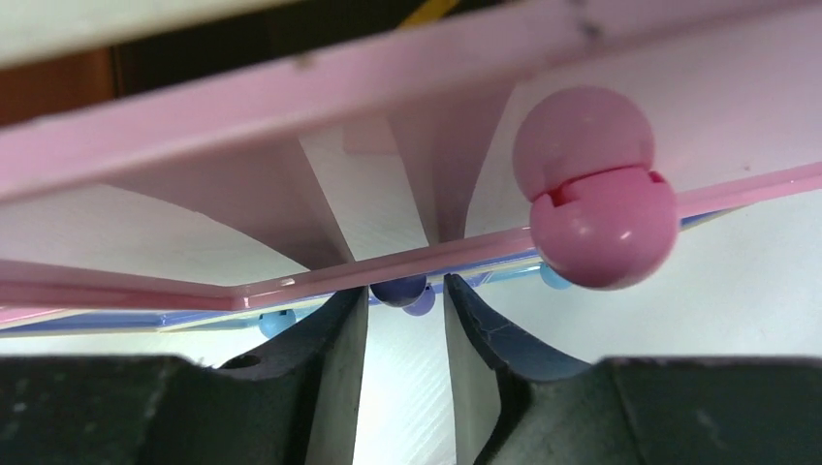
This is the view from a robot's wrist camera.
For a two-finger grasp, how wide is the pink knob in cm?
1.7 cm

